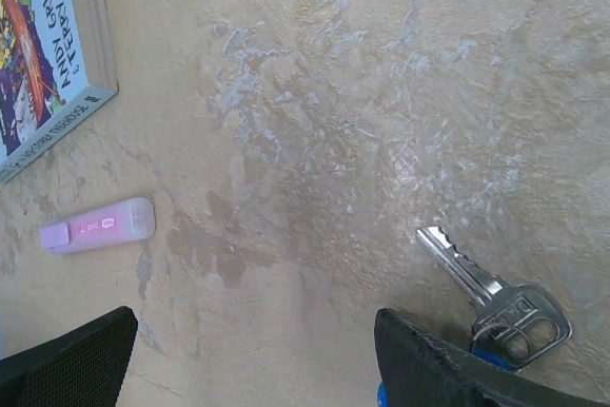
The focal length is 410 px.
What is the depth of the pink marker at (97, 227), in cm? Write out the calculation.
Physical size ≈ 2.2 cm
Opposite edges: (93, 210), (102, 246)
Size in pixels = √((102 - 93)² + (246 - 210)²) = 37 px
Distance from the camera = focal length · physical size / size in pixels = 410 · 2.2 / 37 = 24.4 cm
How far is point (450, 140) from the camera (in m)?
0.135
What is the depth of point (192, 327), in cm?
22.0
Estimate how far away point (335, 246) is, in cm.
16.4
